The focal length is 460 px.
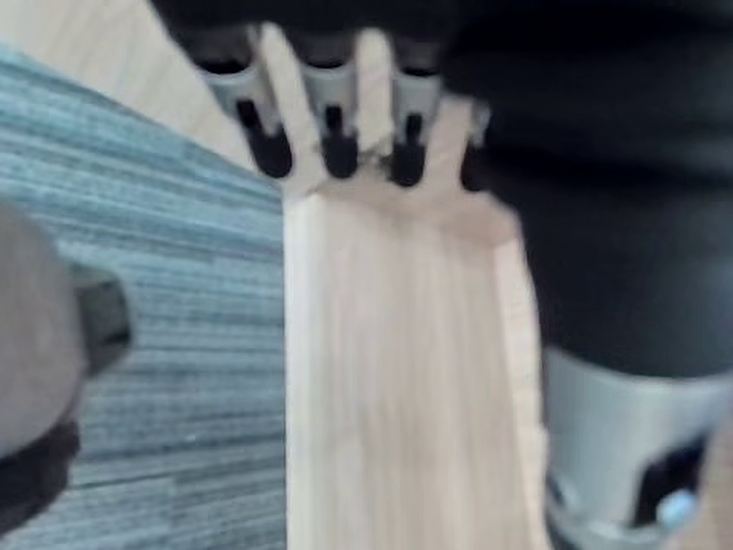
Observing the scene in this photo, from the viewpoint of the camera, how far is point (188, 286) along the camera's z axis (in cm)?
50.3

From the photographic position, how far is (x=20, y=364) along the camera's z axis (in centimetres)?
8.3

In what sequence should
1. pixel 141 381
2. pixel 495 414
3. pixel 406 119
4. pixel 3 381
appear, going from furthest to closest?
pixel 495 414 > pixel 141 381 > pixel 406 119 > pixel 3 381

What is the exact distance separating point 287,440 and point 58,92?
1.382ft

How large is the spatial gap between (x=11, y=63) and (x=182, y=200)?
18.5 cm

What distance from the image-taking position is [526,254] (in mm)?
53

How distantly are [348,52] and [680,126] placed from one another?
8.1 centimetres

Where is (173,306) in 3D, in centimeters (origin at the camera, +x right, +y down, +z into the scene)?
(-19.6, 3.2, 48.8)

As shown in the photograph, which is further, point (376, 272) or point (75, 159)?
point (376, 272)

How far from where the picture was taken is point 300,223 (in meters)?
0.564

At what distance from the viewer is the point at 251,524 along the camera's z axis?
0.481 meters

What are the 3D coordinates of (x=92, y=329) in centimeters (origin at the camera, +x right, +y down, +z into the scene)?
(-6.7, 1.3, 11.9)

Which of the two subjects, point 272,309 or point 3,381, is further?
point 272,309

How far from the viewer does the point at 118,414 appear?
0.433 meters

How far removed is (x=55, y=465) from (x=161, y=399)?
397 mm

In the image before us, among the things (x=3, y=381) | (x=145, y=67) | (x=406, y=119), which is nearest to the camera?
(x=3, y=381)

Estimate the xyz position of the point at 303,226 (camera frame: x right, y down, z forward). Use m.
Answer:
(-0.075, -0.058, 0.560)

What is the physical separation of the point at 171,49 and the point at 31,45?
12.1cm

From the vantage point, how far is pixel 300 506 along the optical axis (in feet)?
1.589

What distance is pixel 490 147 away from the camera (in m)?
0.054

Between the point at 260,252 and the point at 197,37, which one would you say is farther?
the point at 260,252

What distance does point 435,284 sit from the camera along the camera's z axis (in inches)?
24.91

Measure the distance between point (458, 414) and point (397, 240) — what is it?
24.4cm
